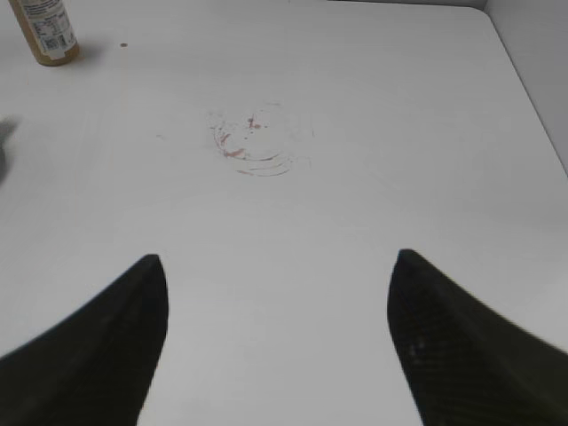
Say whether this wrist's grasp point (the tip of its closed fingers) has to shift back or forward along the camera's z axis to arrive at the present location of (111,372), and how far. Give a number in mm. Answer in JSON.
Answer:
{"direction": "back", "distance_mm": 38}

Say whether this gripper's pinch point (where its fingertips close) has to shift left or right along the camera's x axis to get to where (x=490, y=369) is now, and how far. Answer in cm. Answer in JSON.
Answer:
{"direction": "right", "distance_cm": 3.4}

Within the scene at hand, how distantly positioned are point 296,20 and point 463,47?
21.9 centimetres

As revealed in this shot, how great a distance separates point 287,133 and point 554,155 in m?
0.270

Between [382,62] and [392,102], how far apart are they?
76mm

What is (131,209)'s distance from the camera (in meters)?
0.382

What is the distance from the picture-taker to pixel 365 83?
1.663 feet

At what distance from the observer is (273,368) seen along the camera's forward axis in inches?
11.94

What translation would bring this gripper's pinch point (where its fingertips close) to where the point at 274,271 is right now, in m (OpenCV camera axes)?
(-0.008, 0.034, 0.228)

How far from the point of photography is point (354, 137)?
450mm

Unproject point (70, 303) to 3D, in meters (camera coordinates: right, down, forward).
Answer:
(-0.161, 0.079, 0.328)

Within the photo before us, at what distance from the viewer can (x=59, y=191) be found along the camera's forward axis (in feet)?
1.285

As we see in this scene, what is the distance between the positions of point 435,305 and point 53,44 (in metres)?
0.530

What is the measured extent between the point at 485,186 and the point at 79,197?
37.2 cm

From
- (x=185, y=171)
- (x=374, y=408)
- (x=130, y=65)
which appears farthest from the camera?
(x=130, y=65)

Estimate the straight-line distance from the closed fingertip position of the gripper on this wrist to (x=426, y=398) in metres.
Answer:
0.044

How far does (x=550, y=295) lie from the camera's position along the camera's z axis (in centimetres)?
34.5

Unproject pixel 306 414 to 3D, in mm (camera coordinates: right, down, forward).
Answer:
(14, 142, 287)

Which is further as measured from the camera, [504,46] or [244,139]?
[504,46]

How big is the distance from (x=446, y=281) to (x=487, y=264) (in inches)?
11.53

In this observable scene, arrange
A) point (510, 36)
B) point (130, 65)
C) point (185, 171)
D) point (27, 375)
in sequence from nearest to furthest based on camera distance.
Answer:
point (27, 375) < point (185, 171) < point (130, 65) < point (510, 36)

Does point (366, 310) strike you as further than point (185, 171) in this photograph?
No

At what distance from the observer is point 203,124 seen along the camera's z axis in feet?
1.486

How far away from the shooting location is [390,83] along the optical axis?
50.8 centimetres

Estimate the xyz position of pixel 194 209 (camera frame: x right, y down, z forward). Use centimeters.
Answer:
(-8.0, 1.0, 38.5)

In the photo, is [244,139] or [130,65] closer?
[244,139]

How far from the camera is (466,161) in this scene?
0.433 meters
